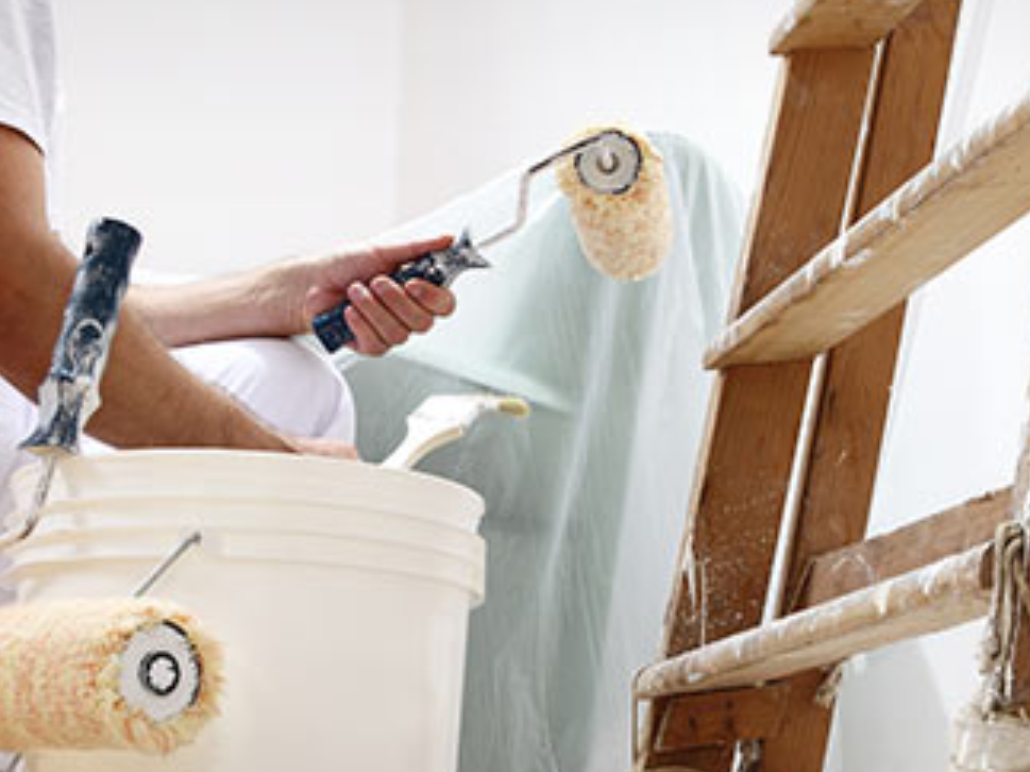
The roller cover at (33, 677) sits 1.7 m from the camera.
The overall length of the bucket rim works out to 0.3 m.
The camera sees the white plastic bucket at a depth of 1.8 m.
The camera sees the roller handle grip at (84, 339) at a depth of 1.8 m.
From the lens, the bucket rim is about 1.8 m away.
